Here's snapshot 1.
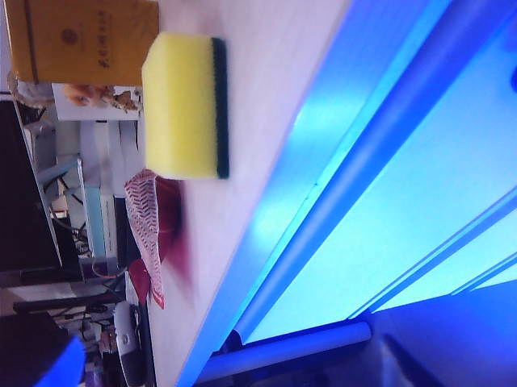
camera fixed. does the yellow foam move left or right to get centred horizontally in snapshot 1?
right
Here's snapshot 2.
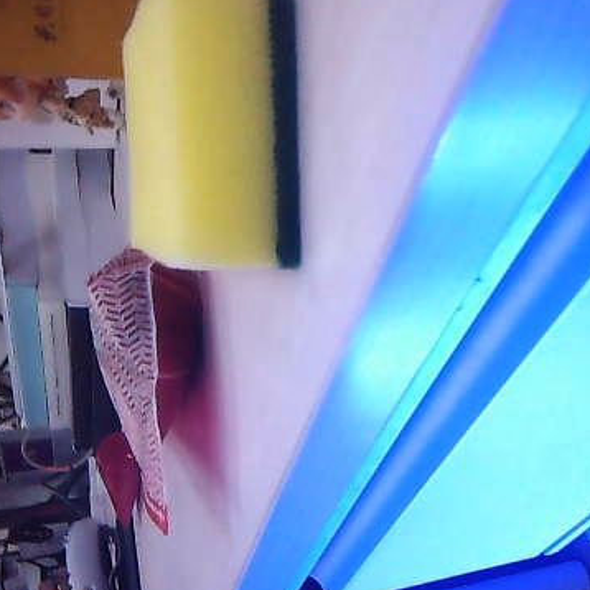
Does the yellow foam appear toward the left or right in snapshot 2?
left
